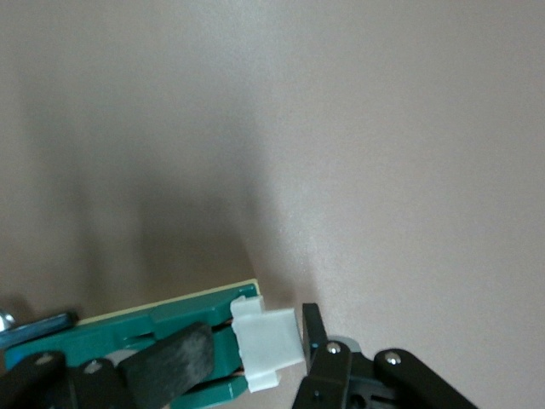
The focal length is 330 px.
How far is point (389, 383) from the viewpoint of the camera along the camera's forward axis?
9.9 cm

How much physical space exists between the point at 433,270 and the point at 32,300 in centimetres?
23.1

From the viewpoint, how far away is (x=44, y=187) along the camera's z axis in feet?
0.60

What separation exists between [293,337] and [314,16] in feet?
0.62

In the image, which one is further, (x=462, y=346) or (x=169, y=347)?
(x=462, y=346)

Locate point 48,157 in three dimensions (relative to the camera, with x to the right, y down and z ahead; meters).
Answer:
(-0.129, -0.028, 0.186)

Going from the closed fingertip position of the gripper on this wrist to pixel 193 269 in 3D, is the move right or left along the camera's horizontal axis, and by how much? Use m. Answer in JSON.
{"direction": "left", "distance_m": 0.035}

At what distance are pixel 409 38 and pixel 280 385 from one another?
227 mm

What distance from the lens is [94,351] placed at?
0.15m

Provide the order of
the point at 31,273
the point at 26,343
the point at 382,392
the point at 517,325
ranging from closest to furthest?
the point at 382,392 → the point at 26,343 → the point at 31,273 → the point at 517,325

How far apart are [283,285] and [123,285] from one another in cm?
9.0

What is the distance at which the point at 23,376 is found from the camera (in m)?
0.10

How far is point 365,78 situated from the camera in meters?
0.21

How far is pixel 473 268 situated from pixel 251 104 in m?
0.17

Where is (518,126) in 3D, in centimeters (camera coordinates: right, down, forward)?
(15.8, -5.1, 21.2)

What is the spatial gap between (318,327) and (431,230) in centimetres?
10.9

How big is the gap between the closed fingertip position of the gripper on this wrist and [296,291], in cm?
3.8

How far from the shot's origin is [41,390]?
0.10 m

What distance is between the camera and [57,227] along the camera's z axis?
183 mm

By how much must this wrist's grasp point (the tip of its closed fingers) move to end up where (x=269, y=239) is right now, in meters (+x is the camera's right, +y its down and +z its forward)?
(0.008, -0.040, 0.029)

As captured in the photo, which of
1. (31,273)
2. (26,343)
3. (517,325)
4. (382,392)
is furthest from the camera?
(517,325)

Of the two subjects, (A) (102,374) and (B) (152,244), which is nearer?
(A) (102,374)

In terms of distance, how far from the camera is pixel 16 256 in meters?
0.18

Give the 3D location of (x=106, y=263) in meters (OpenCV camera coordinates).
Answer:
(-0.095, 0.032, 0.184)

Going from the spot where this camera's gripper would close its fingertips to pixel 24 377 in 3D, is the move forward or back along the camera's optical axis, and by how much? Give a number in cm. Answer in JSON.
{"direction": "back", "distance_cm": 6.3}

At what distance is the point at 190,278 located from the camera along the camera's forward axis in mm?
187

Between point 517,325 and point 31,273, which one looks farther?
point 517,325
